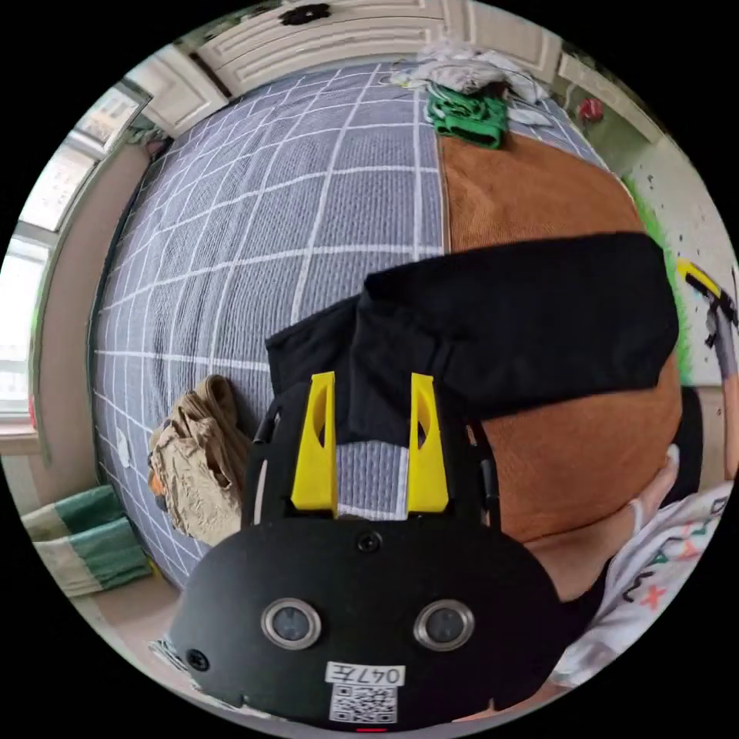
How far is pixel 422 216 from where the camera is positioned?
0.420m

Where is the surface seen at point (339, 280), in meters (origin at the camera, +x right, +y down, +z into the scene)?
(-0.070, -0.204, 0.441)

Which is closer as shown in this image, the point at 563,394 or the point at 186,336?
the point at 563,394

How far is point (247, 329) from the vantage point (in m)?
0.474

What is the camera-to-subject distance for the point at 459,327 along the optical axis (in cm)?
38.6

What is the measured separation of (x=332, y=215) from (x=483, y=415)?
574 mm

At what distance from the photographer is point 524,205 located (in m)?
0.371

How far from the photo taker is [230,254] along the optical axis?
50.5 centimetres

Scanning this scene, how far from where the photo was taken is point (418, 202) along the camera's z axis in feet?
1.387

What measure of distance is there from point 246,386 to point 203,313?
28.3cm

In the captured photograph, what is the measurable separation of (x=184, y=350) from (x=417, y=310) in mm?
666

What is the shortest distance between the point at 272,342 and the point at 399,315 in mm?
273

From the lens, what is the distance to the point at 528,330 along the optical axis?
1.180 ft

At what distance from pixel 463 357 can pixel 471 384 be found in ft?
0.168

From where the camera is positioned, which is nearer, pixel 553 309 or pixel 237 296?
pixel 553 309

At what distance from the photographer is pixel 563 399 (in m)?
0.342

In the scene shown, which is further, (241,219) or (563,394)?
(241,219)

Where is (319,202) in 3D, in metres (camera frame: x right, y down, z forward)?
(-0.138, -0.462, 0.463)

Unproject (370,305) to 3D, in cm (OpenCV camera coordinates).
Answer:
(-0.2, -13.4, 40.3)

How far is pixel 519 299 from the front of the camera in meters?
0.364

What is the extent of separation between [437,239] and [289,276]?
1.140 feet
